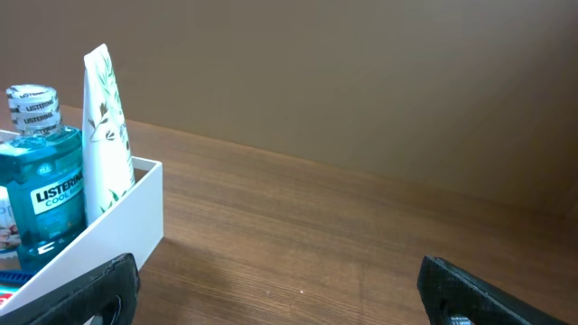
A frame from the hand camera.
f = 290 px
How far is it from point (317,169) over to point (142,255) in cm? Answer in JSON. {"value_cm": 37.3}
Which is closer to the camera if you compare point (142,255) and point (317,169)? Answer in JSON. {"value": "point (142,255)"}
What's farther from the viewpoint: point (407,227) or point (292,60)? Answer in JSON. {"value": "point (292,60)"}
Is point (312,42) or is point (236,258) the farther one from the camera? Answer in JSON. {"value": "point (312,42)"}
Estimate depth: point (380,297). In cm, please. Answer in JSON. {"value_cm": 33.1}
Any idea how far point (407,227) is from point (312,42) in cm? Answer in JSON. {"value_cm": 36.2}
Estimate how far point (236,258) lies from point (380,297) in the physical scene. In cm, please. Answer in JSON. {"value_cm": 17.2}
